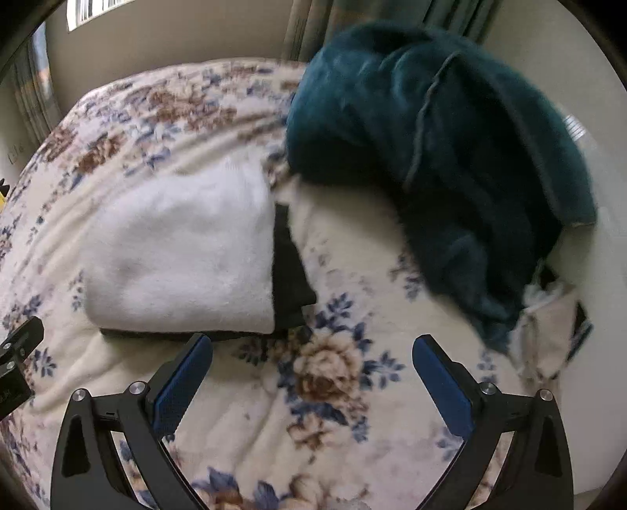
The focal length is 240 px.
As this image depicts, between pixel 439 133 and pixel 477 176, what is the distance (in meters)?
0.088

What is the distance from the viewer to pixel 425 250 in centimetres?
35.8

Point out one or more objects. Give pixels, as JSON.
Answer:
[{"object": "black block", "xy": [14, 365]}]

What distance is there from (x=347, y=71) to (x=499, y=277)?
43.1 centimetres

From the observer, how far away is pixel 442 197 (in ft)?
1.046

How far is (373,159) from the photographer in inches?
14.48

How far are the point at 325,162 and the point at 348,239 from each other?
0.138 meters

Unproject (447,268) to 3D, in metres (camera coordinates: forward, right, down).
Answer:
(0.338, 0.214, 0.003)

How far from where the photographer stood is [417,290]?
0.370m

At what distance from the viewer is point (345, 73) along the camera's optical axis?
30.3cm

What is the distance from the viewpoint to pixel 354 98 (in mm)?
299

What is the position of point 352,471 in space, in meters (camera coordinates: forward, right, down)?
(0.237, 0.057, 0.276)

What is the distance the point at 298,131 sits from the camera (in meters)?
0.356

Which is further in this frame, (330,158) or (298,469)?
(330,158)

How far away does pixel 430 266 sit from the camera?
356 mm

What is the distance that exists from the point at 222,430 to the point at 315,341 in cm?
17.2

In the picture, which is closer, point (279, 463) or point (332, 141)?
point (279, 463)

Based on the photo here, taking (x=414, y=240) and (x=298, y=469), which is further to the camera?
(x=414, y=240)
